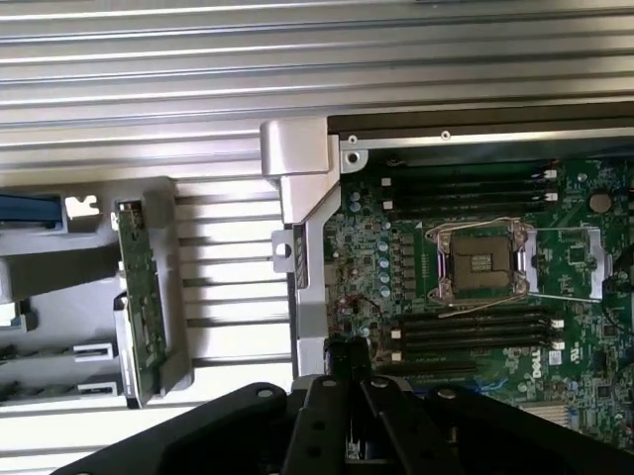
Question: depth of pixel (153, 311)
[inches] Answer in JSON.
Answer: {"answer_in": 13.3}

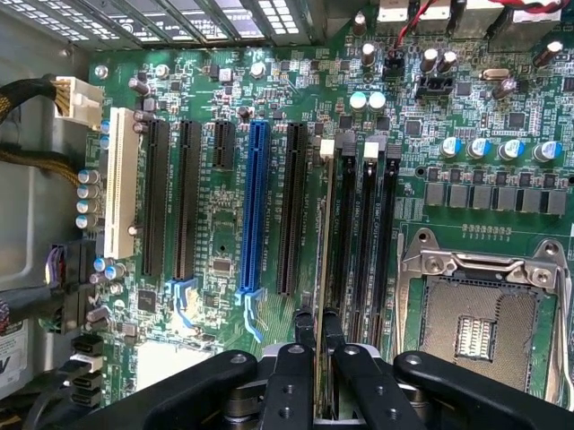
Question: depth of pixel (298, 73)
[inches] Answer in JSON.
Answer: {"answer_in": 7.4}

